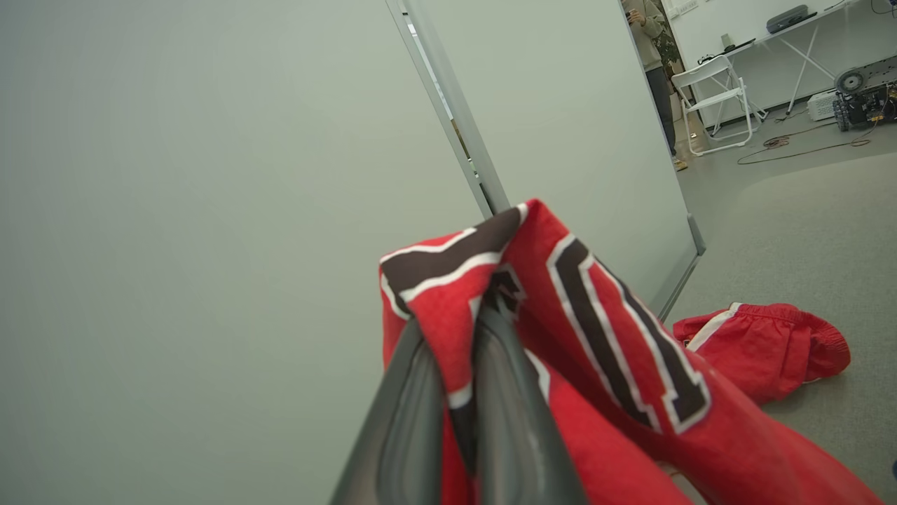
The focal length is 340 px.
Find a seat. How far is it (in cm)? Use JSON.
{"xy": [705, 72], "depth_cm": 261.2}
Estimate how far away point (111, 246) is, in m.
0.37
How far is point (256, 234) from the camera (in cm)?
46.7
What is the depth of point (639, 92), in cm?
124.5
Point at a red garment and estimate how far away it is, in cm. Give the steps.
Pixel: (771, 346)
Edge pixels: (749, 305), (780, 399)
Size in pixels = sqrt((780 - 749)^2 + (399 - 305)^2) = 99 px
Physical size: about 11.8 cm
Distance = focal length * physical size / size in pixels = 340 * 11.8 / 99 = 40.5 cm
